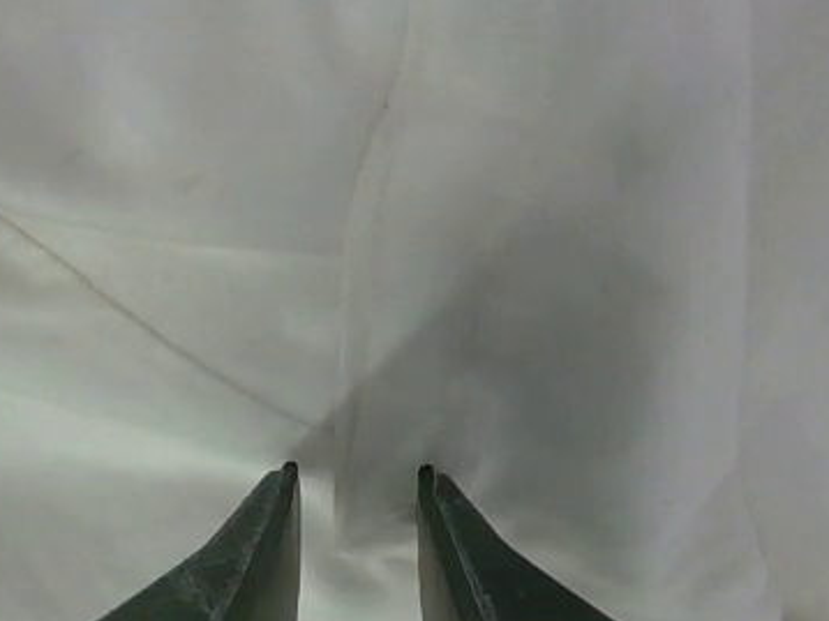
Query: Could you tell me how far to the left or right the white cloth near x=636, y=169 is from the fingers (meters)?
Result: 0.043 m right.
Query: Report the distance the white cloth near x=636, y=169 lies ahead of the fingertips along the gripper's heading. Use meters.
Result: Roughly 0.031 m.
